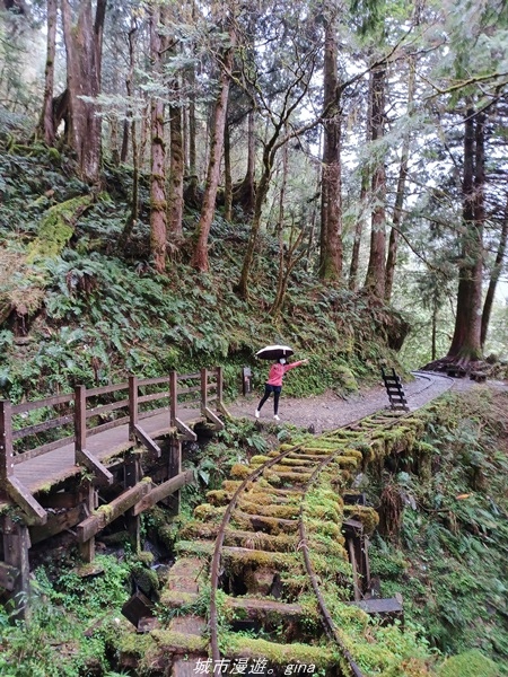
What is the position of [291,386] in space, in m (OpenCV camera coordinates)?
(1.27, 1.61, 14.09)

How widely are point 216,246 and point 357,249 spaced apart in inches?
409

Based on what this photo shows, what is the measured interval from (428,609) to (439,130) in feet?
33.7

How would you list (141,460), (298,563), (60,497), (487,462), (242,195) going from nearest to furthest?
(298,563) < (60,497) < (141,460) < (487,462) < (242,195)

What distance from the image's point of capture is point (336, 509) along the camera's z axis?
5863 millimetres

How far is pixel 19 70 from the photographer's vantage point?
2411 centimetres

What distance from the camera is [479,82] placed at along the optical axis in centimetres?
827

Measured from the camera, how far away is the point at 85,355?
898cm

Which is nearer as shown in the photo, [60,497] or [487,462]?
[60,497]

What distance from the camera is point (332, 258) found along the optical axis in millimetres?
20312

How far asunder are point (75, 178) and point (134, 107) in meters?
6.16

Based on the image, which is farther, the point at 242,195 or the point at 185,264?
the point at 242,195

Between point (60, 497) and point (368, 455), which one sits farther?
point (368, 455)

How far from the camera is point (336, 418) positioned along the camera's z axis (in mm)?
11836

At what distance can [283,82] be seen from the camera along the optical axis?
1936cm

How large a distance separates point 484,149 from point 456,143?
4.98 feet

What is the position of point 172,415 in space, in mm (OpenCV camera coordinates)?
(-1554, 1469, 7996)

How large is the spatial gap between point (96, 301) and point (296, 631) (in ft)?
28.9

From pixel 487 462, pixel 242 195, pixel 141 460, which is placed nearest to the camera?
pixel 141 460

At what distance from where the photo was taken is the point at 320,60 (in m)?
19.1

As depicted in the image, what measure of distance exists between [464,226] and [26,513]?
19.0 meters

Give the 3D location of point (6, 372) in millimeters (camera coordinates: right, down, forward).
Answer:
(-4460, 620, 7578)

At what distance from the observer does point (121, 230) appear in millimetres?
14094
